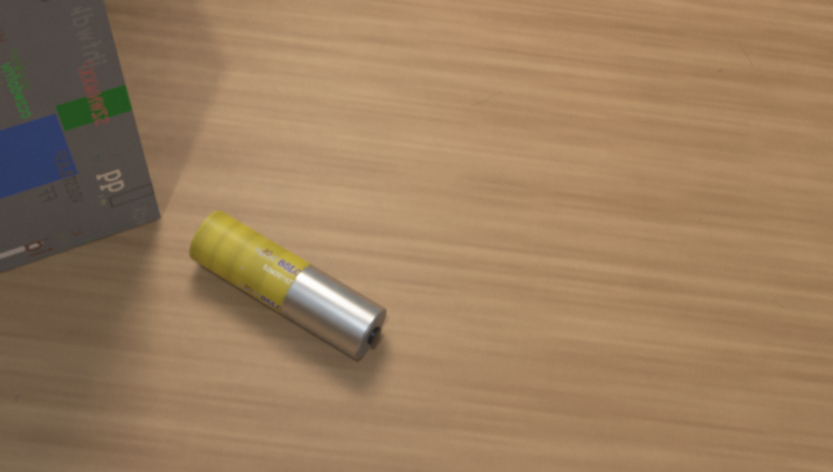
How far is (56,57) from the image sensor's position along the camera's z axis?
0.22 metres

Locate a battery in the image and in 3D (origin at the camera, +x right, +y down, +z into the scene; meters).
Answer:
(288, 283), at (-0.031, 0.011, 0.262)

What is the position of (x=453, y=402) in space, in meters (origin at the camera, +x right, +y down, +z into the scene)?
(0.009, 0.041, 0.265)

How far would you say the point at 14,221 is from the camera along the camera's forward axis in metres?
0.26

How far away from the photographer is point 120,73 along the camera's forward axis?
23.1 cm

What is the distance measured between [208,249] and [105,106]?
0.05m

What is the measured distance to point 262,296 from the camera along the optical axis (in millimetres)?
266

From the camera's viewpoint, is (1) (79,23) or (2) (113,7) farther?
(2) (113,7)

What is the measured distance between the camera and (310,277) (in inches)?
10.36

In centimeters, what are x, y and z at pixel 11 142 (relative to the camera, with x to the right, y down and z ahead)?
(-8.7, -2.0, 23.4)

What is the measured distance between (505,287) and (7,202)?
123 millimetres

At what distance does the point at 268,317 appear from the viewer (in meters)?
0.27

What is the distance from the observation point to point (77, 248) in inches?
10.96

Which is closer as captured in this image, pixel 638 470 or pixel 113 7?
pixel 638 470

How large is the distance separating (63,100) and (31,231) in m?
0.05

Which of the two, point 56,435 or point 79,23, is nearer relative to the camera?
point 79,23

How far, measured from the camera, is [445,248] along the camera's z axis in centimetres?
28.6

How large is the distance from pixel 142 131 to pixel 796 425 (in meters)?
0.19
